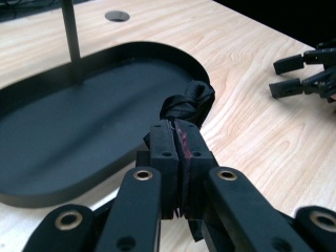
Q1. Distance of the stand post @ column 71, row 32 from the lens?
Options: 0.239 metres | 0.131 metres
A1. 0.239 metres

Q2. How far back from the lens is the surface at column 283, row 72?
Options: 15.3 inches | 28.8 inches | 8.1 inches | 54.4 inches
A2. 15.3 inches

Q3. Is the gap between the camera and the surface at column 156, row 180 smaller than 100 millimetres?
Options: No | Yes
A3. Yes

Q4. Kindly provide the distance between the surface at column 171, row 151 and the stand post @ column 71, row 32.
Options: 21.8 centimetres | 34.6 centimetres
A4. 21.8 centimetres

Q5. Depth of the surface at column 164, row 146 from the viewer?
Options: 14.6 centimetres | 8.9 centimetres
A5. 8.9 centimetres

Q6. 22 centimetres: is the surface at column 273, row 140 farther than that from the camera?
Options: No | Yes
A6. Yes

